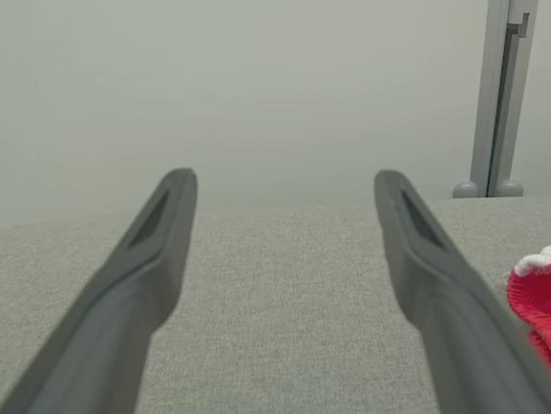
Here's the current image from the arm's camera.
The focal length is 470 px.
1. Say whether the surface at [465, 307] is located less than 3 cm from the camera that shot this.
no
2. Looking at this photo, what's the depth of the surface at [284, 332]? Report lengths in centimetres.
30.5 cm.
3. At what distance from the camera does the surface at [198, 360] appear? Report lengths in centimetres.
It's 29.4 cm away.
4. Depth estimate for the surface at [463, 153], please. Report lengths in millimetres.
It's roughly 721 mm from the lens.
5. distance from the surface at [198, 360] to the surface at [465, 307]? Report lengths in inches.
Around 9.7 in, point to point.
